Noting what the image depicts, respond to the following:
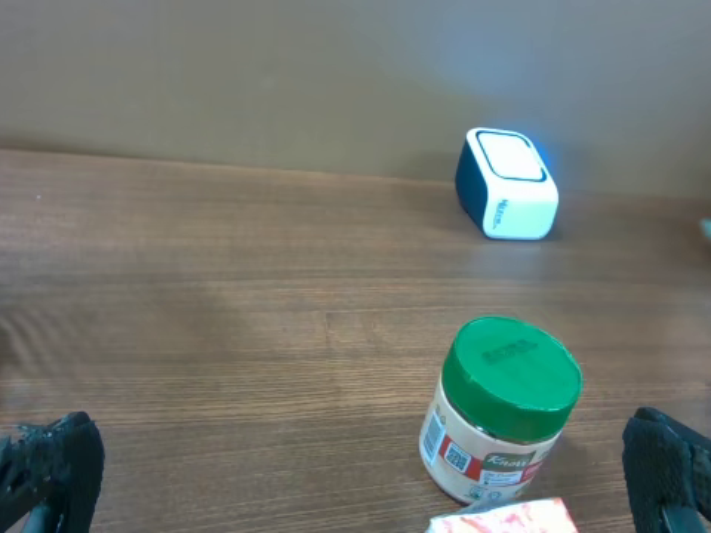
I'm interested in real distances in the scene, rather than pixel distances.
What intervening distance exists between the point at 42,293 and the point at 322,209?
0.893 feet

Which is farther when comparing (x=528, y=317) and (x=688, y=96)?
(x=688, y=96)

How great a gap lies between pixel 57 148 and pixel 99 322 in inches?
12.66

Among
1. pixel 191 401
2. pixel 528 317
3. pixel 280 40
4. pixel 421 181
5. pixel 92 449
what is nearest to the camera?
pixel 92 449

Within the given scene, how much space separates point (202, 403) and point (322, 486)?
3.52 inches

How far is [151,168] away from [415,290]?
13.28 inches

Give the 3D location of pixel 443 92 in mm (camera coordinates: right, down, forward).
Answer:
(109, -215, 588)

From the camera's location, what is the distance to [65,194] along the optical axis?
0.476 m

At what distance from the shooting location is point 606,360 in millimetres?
381

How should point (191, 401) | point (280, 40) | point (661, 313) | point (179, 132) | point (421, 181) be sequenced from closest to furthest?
1. point (191, 401)
2. point (661, 313)
3. point (280, 40)
4. point (179, 132)
5. point (421, 181)

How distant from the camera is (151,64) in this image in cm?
52.3

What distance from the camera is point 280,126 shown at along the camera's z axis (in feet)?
1.907

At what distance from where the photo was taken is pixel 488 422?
0.225 metres

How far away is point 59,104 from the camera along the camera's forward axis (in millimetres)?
532

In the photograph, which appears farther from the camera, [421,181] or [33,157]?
[421,181]

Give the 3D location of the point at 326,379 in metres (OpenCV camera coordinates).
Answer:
(-0.019, 0.076, 0.323)

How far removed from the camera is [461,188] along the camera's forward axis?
578 mm

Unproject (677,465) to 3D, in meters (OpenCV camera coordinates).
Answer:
(0.052, 0.032, 0.074)

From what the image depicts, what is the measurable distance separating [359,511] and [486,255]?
316mm

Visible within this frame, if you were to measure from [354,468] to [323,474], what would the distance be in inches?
0.71

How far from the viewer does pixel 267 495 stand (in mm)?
250

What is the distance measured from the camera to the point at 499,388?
22.2 cm

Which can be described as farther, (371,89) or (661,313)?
(371,89)
